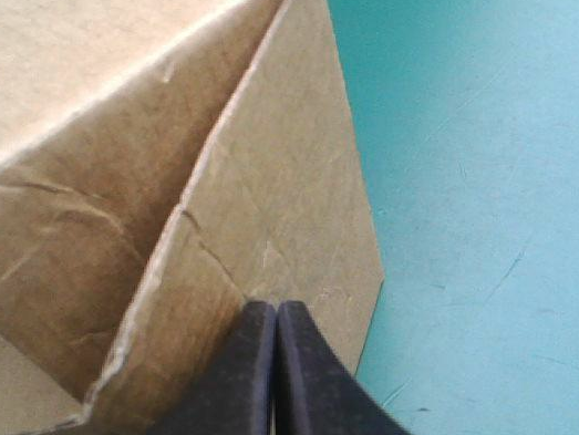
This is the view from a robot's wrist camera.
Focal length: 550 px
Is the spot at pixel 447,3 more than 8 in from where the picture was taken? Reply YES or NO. YES
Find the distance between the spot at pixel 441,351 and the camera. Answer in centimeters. Around 25.0 cm
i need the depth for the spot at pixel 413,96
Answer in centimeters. Around 32.2 cm
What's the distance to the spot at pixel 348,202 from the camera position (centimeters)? Around 18.0 cm
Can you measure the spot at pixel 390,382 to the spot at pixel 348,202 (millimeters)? Around 105 mm
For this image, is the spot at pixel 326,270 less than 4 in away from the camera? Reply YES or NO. NO
